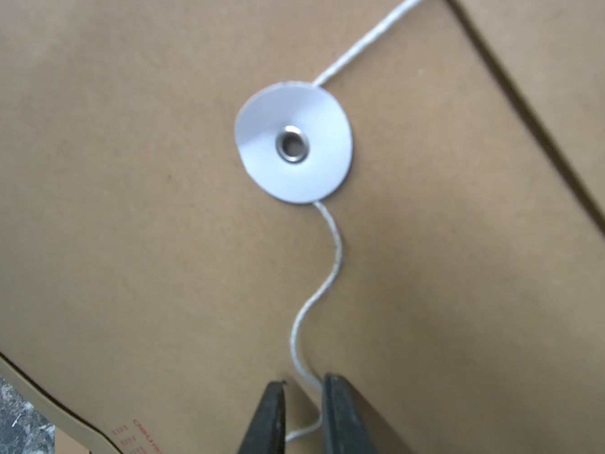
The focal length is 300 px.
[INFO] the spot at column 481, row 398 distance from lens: 78 millimetres
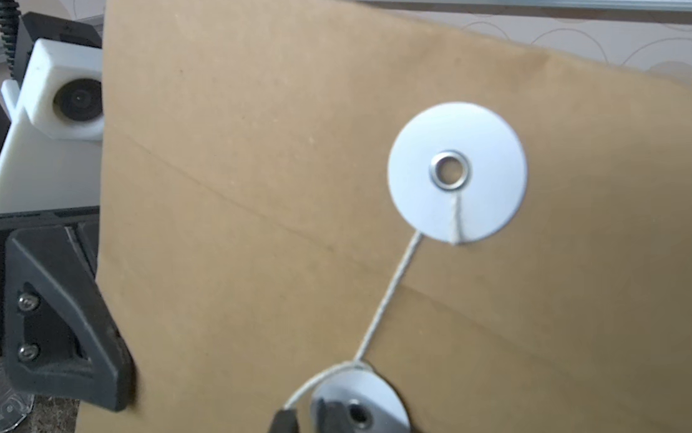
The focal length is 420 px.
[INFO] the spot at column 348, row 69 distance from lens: 84 millimetres
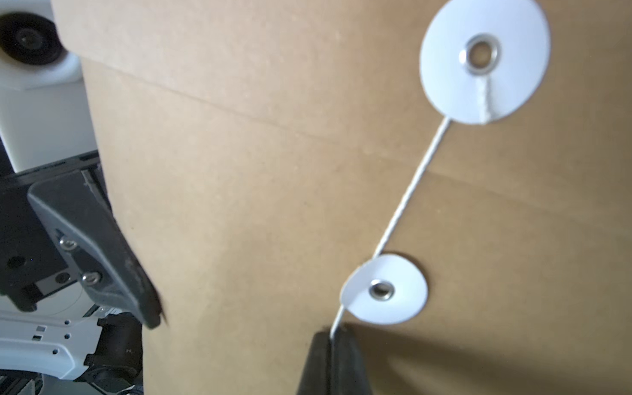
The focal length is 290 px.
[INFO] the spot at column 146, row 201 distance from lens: 98 millimetres
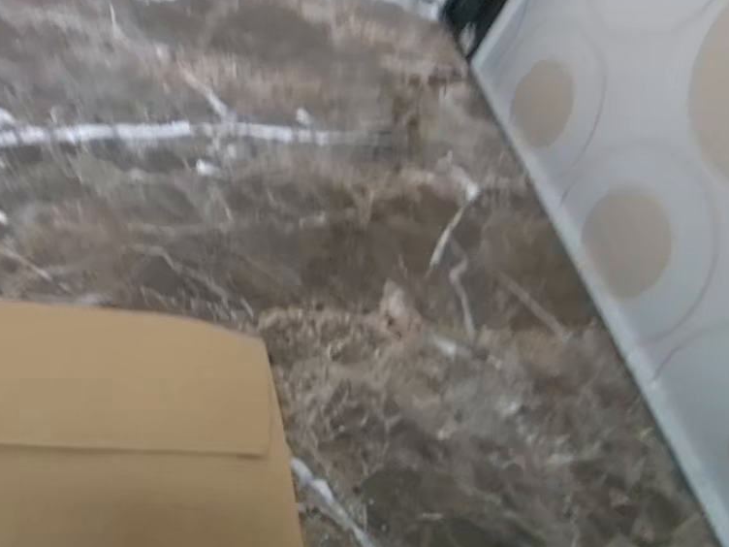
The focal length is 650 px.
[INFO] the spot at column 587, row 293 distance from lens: 339 millimetres
